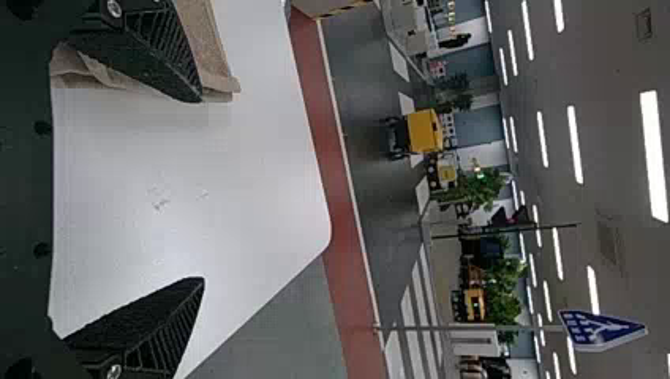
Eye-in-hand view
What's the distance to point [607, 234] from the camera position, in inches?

188.2 inches, roughly.

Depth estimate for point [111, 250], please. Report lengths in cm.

It's about 23.5 centimeters away.

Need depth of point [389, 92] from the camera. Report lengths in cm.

Roughly 589.4 centimeters from the viewpoint.

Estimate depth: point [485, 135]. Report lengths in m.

Somewhere near 14.616 meters.

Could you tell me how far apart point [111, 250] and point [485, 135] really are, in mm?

Around 15902 millimeters.

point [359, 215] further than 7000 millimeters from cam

No

